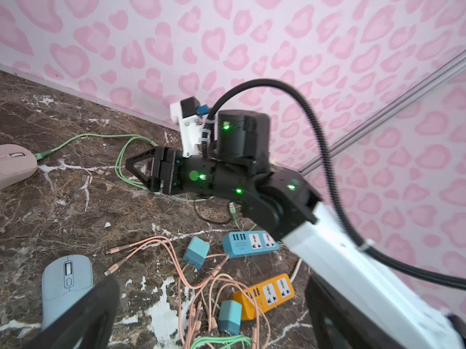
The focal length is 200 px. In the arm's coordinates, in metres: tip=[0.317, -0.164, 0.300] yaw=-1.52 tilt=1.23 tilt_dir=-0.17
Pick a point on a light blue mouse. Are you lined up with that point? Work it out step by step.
Light blue mouse: pixel (66, 280)
Where the gripper would land if it went straight down: (107, 326)
Error right in the image ≈ -0.071 m
Error up in the image ≈ 0.044 m
Image right, in the arm's axes = (cos(yaw), sin(yaw)) = (cos(-1.52), sin(-1.52)) = (0.051, -0.999)
Image up, in the arm's axes = (-sin(yaw), cos(yaw)) = (0.999, 0.051)
Move = error right × image right + error up × image up = -0.071 × (0.051, -0.999) + 0.044 × (0.999, 0.051) = (0.040, 0.073) m
Target = tip + move = (0.317, -0.164) + (0.040, 0.073) = (0.357, -0.091) m
Distance to move = √(0.040² + 0.073²) = 0.083 m
Lined up (within 0.02 m)? 0.083 ≥ 0.02, so no
